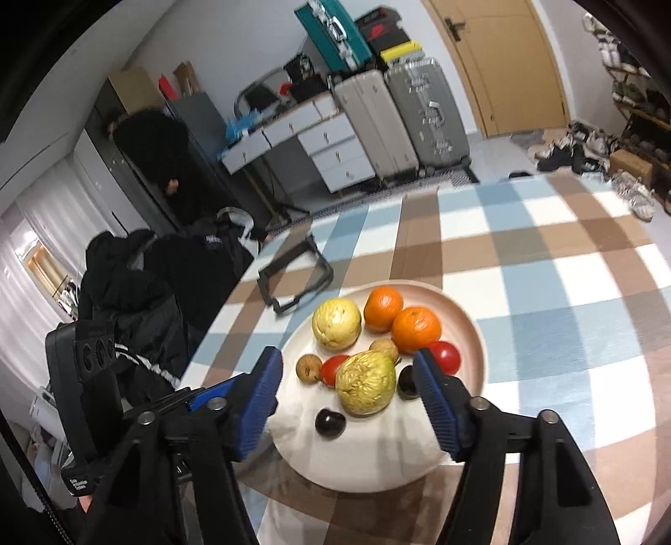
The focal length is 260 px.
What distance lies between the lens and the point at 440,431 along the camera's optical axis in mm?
80

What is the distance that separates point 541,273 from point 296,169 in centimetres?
259.5

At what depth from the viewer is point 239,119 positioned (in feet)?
6.58

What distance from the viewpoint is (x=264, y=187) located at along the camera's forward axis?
2.43 meters

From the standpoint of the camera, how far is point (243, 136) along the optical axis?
1787 mm

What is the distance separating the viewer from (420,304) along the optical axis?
0.859ft

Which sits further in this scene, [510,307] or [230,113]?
[230,113]

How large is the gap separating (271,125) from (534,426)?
211.6 cm

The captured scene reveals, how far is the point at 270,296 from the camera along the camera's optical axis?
423 mm

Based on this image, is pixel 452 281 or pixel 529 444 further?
pixel 452 281

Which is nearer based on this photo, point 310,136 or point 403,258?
point 403,258

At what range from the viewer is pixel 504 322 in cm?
21.6

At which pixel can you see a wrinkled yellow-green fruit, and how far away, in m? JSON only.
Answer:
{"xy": [366, 388], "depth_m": 0.190}

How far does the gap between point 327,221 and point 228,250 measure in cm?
48.6

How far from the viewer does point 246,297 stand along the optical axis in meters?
0.47

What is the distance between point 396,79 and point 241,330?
1647 mm

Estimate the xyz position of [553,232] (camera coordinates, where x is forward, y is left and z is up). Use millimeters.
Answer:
(251, -268, 76)

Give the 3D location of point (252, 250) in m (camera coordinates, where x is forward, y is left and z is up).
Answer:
(0.912, 0.357, 0.149)
